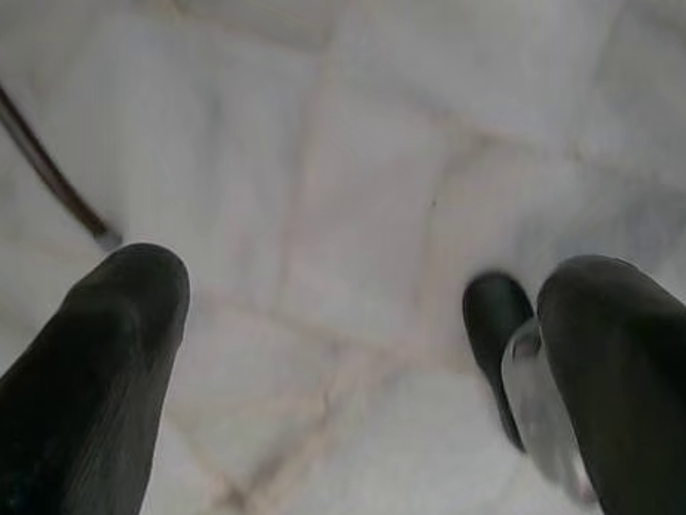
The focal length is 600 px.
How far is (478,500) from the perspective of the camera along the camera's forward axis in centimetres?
61.9

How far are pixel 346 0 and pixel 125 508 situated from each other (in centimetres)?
63.3

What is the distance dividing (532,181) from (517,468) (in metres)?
0.295

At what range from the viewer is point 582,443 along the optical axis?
92 mm

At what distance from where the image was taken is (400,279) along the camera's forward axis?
2.051 ft

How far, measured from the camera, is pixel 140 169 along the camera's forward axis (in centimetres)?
65.8

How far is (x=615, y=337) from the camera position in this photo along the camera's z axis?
0.081 m

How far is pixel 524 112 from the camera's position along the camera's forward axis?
621 mm

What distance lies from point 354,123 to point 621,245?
0.972ft

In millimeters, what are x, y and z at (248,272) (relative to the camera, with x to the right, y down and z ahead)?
(-102, 16, 645)

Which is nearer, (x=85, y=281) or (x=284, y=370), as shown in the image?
(x=85, y=281)

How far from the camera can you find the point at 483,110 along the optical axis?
0.626 meters

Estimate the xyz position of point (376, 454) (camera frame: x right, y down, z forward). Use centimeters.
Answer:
(3.4, 20.7, 63.1)

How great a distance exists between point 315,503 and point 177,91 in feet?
1.550

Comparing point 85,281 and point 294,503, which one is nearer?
point 85,281

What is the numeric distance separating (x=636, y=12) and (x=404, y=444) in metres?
0.491

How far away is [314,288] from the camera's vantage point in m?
0.637

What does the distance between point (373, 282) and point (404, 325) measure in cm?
5.5

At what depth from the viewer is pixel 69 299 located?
0.086 m

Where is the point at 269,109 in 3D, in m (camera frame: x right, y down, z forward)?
(-0.079, -0.159, 0.638)
